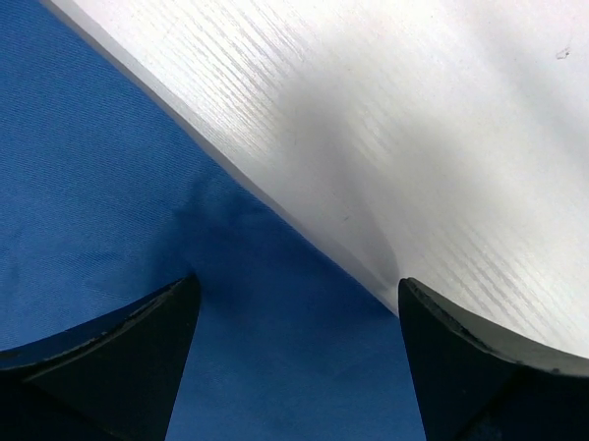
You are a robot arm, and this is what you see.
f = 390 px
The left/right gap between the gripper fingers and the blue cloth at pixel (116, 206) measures 7 cm to the left.
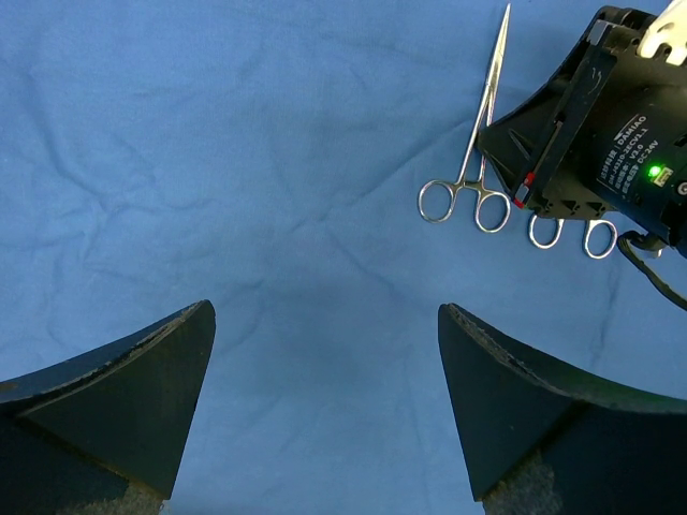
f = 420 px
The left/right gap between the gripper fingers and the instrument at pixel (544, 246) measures 16 cm to the right.
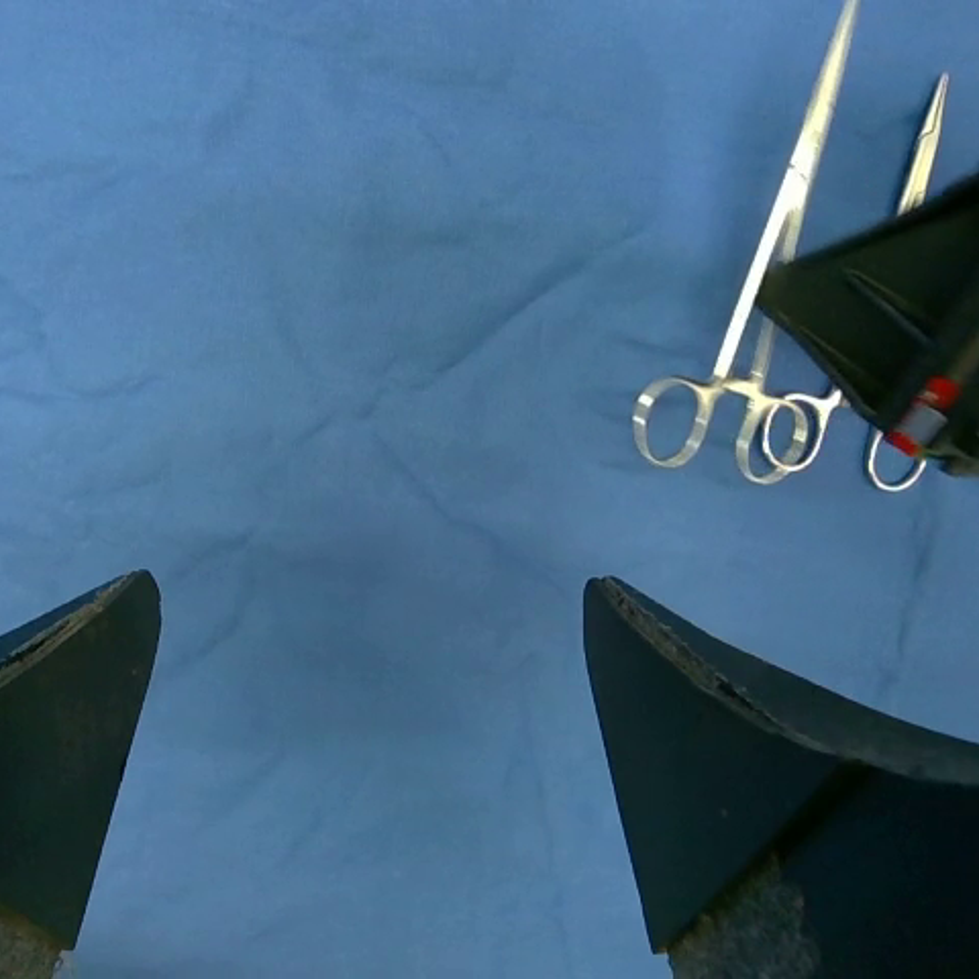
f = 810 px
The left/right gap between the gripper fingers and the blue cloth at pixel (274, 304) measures 4 cm to the left.
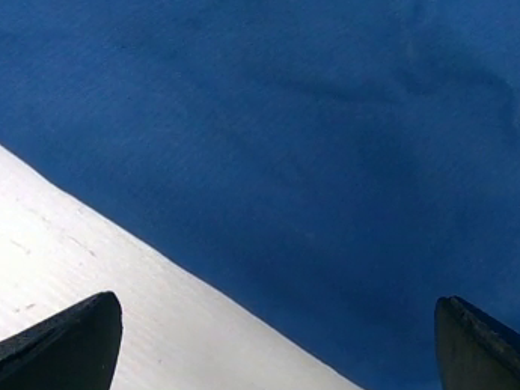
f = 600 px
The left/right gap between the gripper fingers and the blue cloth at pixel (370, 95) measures 3 cm to the right.
